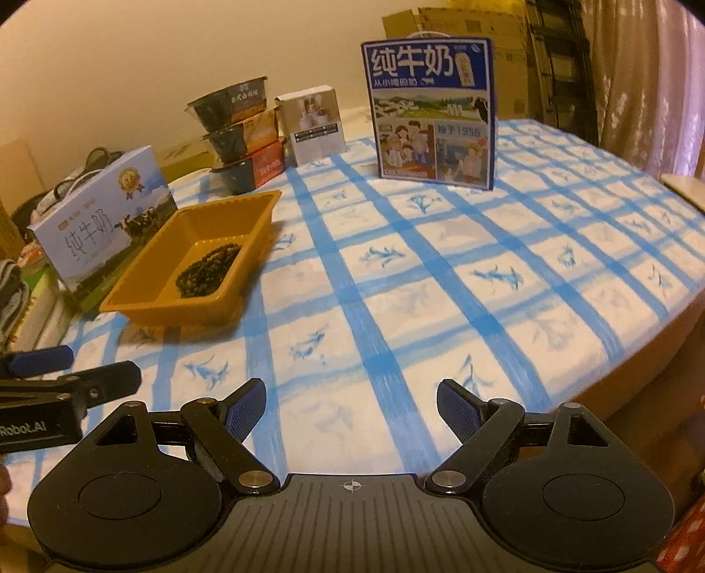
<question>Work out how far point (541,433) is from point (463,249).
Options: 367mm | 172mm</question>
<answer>367mm</answer>
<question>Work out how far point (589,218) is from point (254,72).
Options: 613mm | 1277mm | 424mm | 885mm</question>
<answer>1277mm</answer>
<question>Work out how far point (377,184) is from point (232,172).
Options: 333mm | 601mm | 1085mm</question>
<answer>333mm</answer>
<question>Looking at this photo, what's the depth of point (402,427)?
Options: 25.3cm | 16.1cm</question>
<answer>25.3cm</answer>
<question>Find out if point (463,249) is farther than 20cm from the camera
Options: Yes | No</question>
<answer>Yes</answer>
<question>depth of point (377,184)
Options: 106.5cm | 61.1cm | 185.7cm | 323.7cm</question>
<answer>61.1cm</answer>
